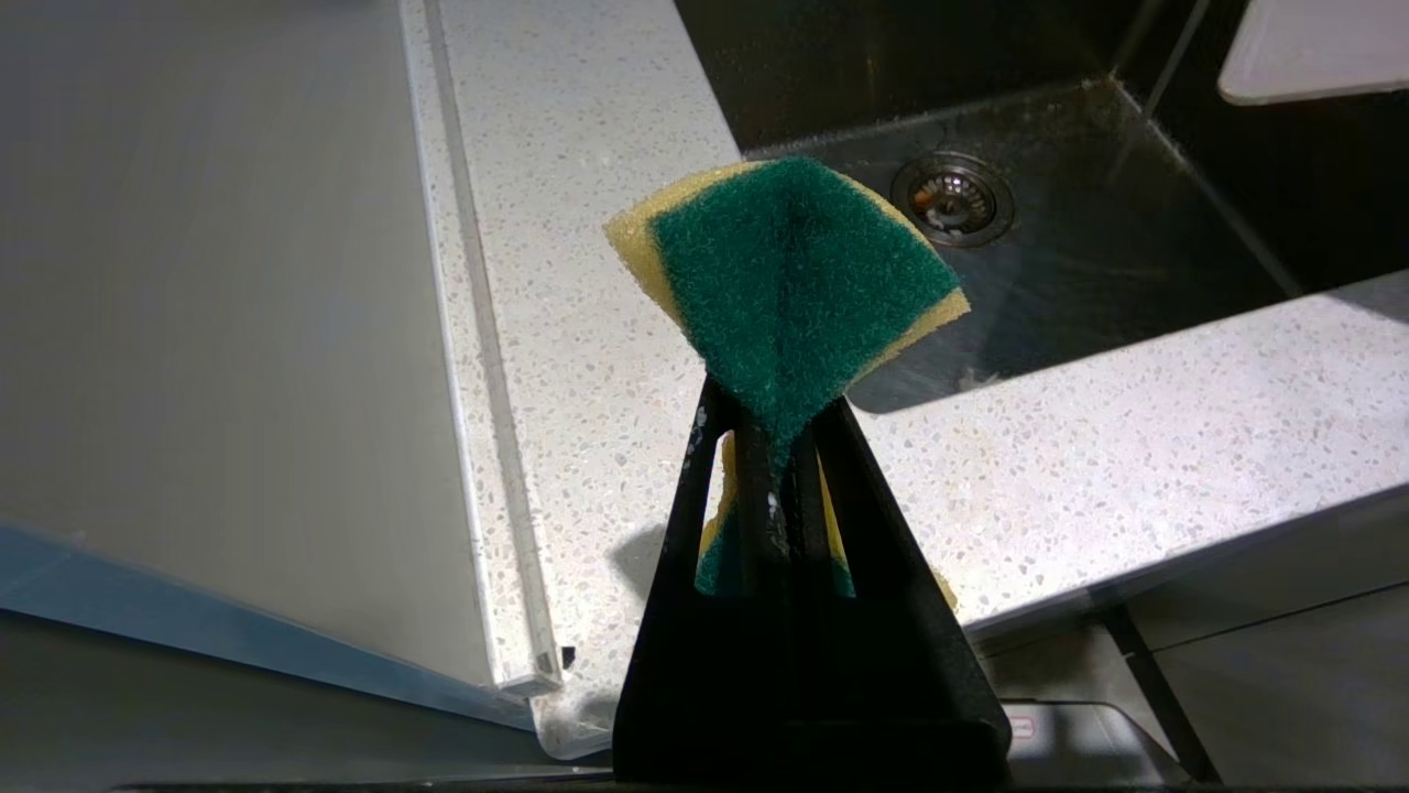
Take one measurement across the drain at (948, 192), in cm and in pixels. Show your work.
True size ≈ 11.4 cm
Endpoints: (915, 159), (994, 238)
Size in pixels = sqrt((994 - 915)^2 + (238 - 159)^2) = 112 px
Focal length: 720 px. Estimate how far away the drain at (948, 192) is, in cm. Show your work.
Depth = focal length * true size / size in pixels = 720 * 11.4 / 112 = 73.3 cm
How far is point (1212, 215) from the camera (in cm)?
67.9
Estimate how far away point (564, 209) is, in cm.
39.7
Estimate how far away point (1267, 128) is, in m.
0.629
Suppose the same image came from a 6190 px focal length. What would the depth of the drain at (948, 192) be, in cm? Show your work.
Depth = focal length * true size / size in pixels = 6190 * 11.4 / 112 = 630.1 cm
